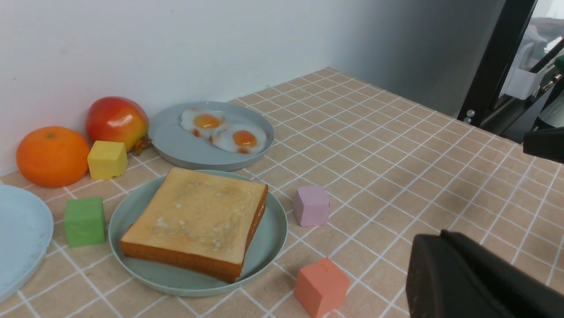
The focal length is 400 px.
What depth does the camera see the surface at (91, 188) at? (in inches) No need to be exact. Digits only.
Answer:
19
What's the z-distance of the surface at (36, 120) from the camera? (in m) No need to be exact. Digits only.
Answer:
0.49
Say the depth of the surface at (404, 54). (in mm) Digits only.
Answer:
1244
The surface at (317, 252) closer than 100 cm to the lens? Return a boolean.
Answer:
true
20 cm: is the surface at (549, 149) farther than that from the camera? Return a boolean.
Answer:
true
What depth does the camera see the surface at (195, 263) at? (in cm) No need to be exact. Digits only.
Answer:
38
